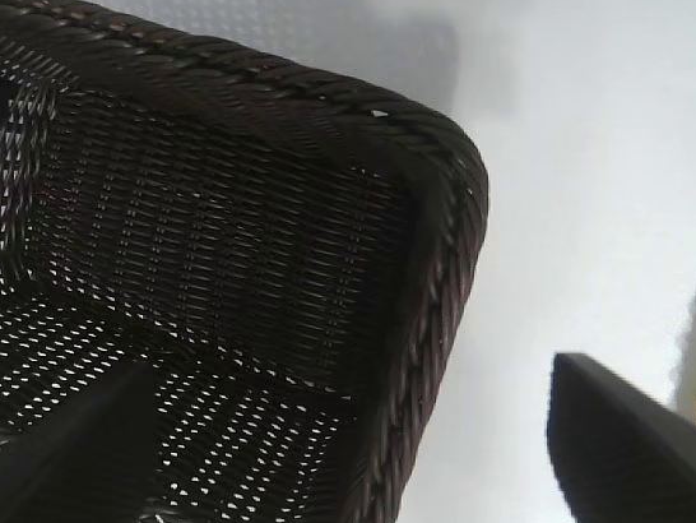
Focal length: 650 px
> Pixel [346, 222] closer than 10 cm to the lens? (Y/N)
N.
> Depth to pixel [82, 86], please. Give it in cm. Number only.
34.4
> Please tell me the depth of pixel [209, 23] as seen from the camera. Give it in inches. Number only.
13.0
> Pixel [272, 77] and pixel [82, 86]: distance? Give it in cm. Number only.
17.2
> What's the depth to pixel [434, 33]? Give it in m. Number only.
0.297
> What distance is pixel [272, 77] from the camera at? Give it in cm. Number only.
21.9
